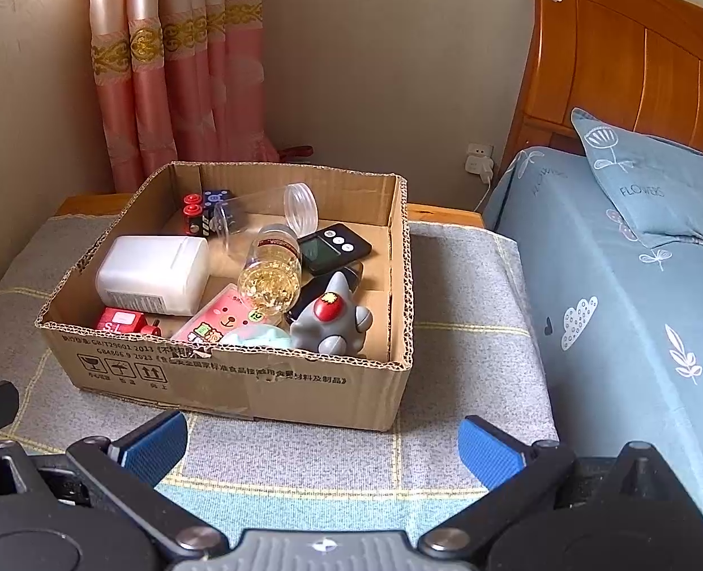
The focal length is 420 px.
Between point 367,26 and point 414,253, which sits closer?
point 414,253

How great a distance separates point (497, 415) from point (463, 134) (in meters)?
1.150

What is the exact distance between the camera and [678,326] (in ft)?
1.908

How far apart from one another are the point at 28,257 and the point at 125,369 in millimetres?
277

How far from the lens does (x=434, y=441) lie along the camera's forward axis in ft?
0.945

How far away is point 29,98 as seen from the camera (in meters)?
0.395

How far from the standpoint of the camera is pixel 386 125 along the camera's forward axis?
1256 mm

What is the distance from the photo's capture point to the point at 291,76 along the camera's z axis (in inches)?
44.92

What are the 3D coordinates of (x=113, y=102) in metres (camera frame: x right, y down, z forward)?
(-0.344, -0.280, 0.511)

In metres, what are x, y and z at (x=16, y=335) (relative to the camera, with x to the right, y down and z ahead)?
(-0.320, 0.042, 0.309)

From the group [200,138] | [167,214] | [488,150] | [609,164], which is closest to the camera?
[167,214]

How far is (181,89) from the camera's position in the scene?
59.7 centimetres

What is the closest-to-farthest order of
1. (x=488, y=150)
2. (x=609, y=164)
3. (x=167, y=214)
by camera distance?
(x=167, y=214), (x=609, y=164), (x=488, y=150)

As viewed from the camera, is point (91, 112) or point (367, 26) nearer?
point (91, 112)

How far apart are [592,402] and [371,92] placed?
1.018 m

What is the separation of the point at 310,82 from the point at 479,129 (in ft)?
1.791

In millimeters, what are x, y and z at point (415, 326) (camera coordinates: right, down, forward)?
(57, 36, 373)

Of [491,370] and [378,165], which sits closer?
[491,370]

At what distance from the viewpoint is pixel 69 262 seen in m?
0.384

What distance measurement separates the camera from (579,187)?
0.908 m

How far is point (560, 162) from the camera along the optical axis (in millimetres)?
993

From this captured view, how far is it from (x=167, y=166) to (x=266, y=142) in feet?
2.453

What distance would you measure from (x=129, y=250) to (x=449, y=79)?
112.4 cm
